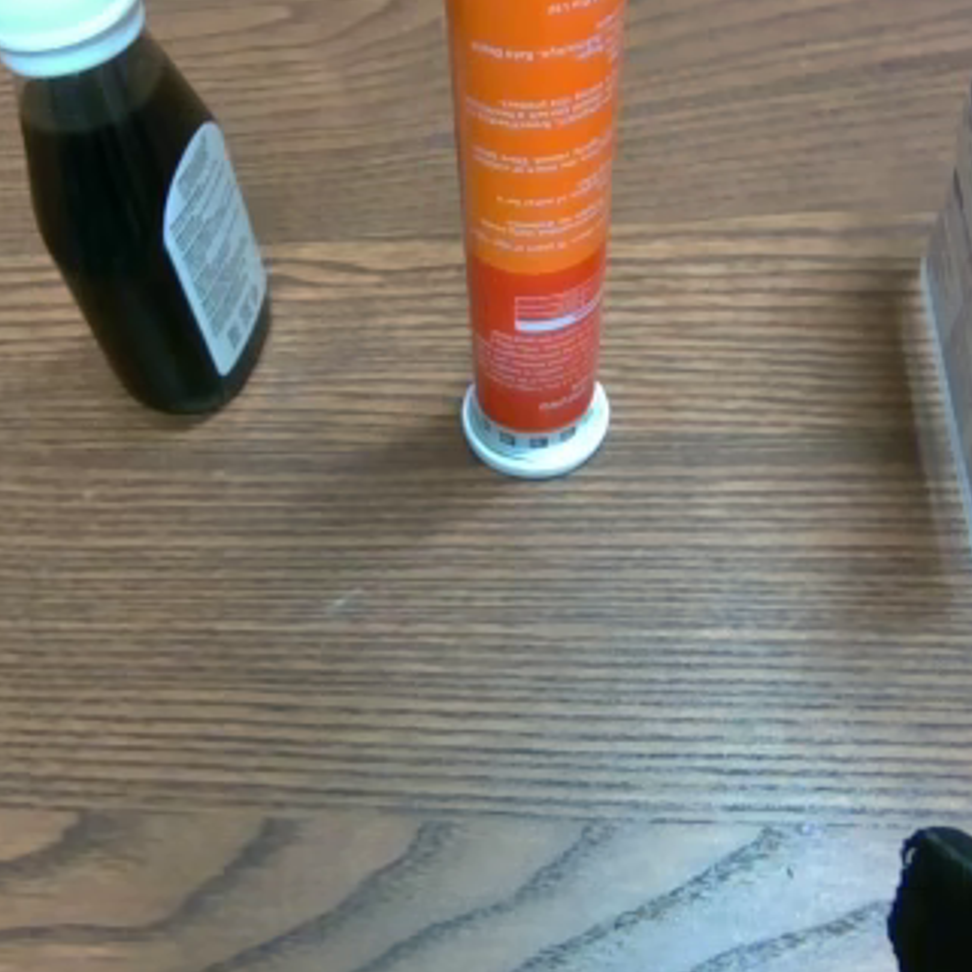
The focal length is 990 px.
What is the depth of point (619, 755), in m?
0.19
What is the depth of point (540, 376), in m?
0.20
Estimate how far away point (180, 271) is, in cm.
21.2
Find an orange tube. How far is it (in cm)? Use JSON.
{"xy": [534, 213], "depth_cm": 16.7}
